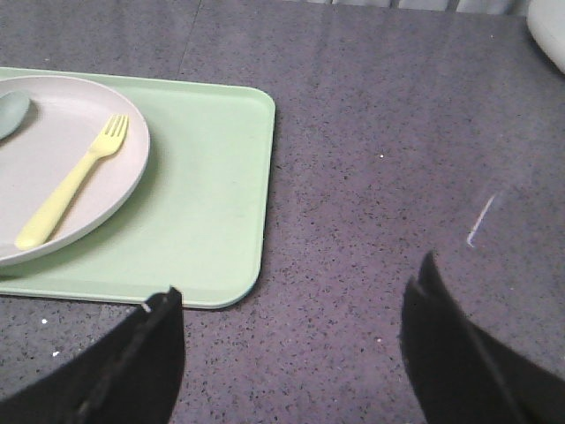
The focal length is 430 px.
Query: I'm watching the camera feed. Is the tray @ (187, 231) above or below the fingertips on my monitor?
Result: The tray @ (187, 231) appears above the fingertips in the image.
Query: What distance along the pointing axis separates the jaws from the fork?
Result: 21.1 cm along the approach axis.
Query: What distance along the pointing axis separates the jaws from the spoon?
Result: 32.6 cm along the approach axis.
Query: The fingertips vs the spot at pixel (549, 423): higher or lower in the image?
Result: The fingertips are higher in the image.
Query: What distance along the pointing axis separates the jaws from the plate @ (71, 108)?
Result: 34.8 cm along the approach axis.
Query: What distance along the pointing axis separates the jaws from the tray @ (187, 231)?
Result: 22.7 cm along the approach axis.
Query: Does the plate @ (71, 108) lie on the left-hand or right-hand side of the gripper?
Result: Hmm, left.
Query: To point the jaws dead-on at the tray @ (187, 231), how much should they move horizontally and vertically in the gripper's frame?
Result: Go 8.1 cm left and 7.8 cm down.
